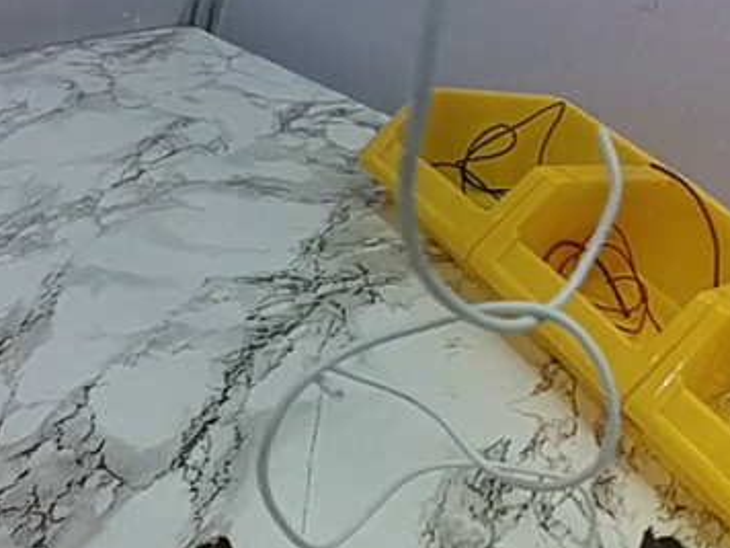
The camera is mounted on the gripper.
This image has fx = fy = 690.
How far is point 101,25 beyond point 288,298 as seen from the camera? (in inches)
10.6 in
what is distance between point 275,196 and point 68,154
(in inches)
5.4 in
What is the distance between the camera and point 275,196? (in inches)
17.2 in
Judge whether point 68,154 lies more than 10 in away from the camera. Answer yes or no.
yes
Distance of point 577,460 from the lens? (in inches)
11.9 in
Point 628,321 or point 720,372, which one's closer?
point 720,372
